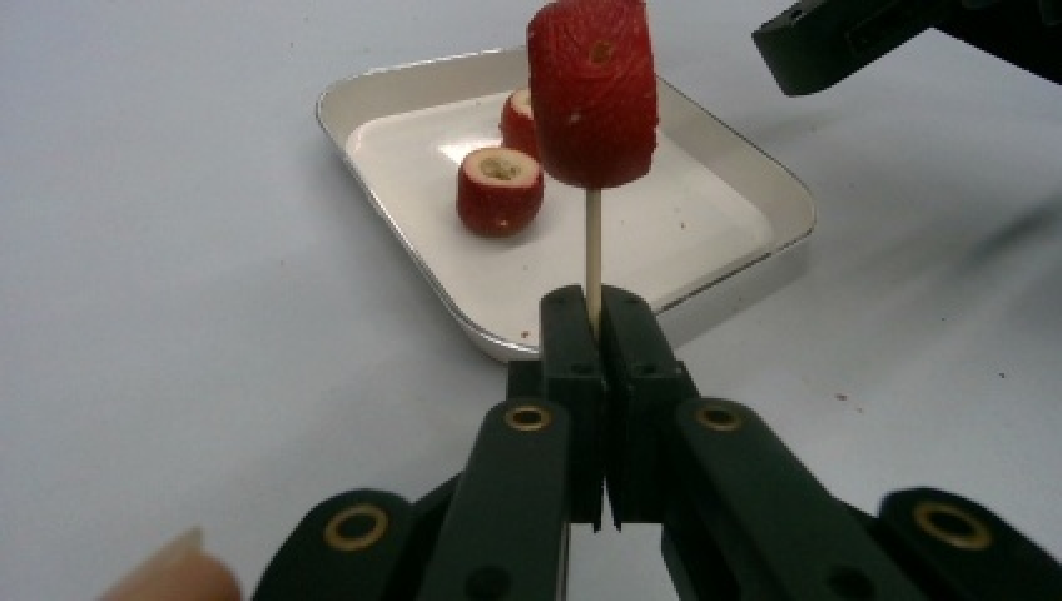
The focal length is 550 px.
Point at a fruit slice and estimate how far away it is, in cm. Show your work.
Pixel: (499, 176)
Endpoints: (459, 192), (542, 192)
Apparent size = 542 - 459 = 83 px
Actual size ≈ 2.7 cm
Depth = focal length × actual size / apparent size = 550 × 2.7 / 83 = 17.9 cm
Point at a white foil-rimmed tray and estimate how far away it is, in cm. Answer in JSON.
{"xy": [717, 209], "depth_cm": 21.7}
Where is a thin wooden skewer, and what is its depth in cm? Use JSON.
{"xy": [592, 306], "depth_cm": 8.8}
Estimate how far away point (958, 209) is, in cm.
24.9
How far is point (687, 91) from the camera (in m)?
0.29
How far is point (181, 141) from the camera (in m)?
0.20
